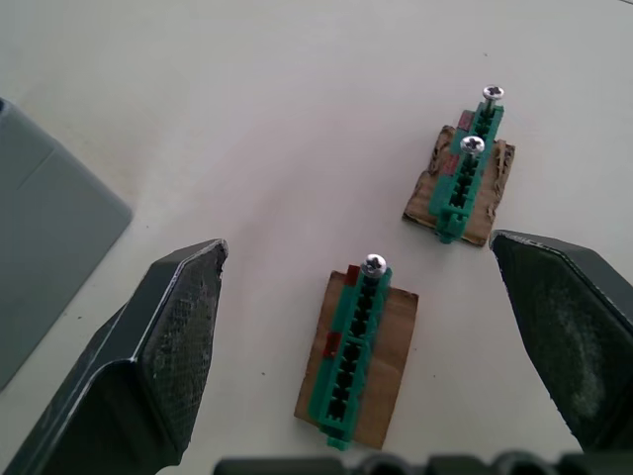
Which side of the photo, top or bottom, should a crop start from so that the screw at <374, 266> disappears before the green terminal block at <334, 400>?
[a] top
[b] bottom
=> [a] top
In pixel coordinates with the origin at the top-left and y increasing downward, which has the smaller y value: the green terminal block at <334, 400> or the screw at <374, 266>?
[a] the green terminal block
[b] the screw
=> [b] the screw
